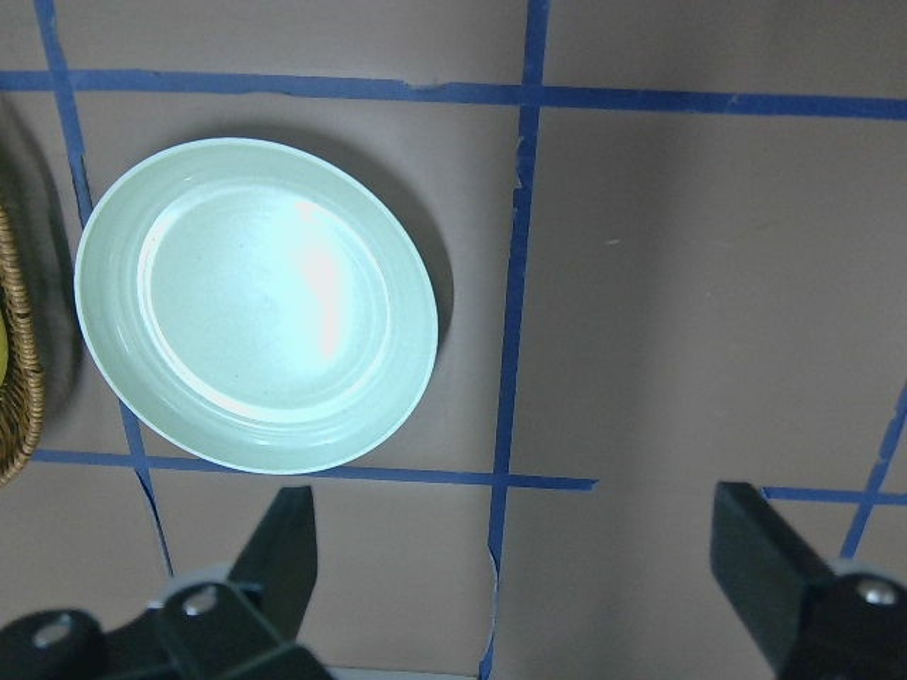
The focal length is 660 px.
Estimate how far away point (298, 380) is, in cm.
39.2
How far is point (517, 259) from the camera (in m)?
0.363
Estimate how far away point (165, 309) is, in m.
0.375
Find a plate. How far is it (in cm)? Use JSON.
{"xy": [257, 308], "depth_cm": 37.5}
